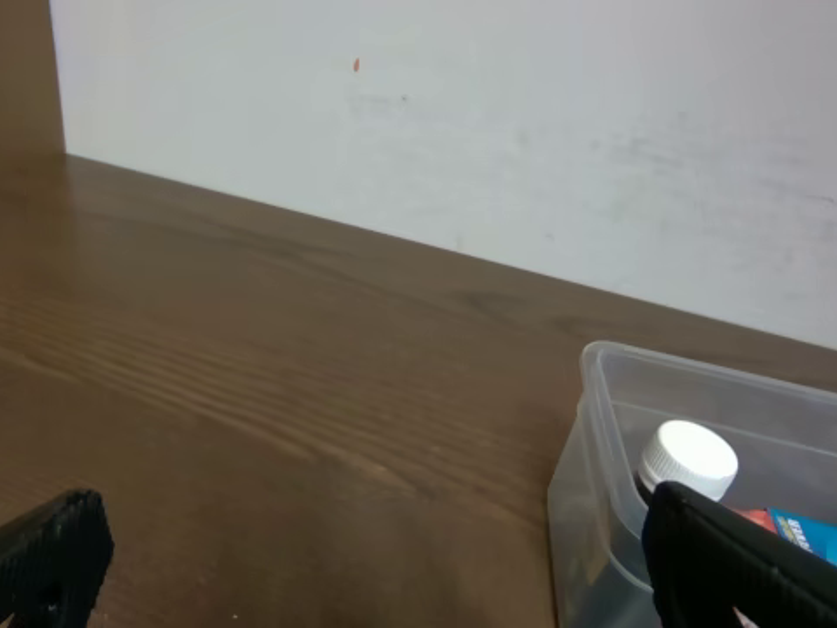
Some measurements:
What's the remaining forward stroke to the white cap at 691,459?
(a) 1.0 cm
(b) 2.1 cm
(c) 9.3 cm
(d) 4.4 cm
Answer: c
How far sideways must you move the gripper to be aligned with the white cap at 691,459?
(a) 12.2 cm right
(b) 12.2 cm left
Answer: a
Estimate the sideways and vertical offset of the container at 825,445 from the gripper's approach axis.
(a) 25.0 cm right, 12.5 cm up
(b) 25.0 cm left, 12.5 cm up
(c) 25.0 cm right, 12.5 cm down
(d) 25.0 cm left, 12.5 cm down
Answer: c
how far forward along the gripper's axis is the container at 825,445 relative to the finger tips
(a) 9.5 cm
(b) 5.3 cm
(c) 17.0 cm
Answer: c
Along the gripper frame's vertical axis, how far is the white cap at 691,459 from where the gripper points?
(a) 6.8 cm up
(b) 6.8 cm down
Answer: b
